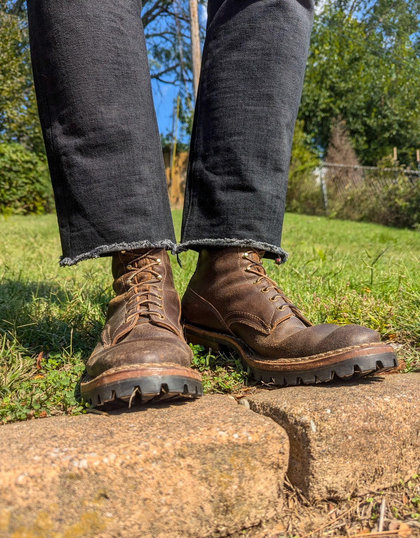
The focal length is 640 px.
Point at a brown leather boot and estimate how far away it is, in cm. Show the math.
Pixel: (272, 325)
Endpoints: (188, 284), (391, 367)
Size in the image = sqrt((391 - 188)^2 + (367 - 284)^2) = 219 px
Physical size ≈ 28.7 cm
Distance = focal length * physical size / size in the image = 640 * 28.7 / 219 = 83.9 cm
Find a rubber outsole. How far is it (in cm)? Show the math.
Pixel: (310, 365)
Endpoints: (187, 341), (395, 367)
Size in the image = sqrt((395 - 187)^2 + (367 - 341)^2) = 210 px
Physical size ≈ 25.4 cm
Distance = focal length * physical size / size in the image = 640 * 25.4 / 210 = 77.4 cm
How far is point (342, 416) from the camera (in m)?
0.718
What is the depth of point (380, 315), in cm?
103.9
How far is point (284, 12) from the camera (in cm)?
83.8
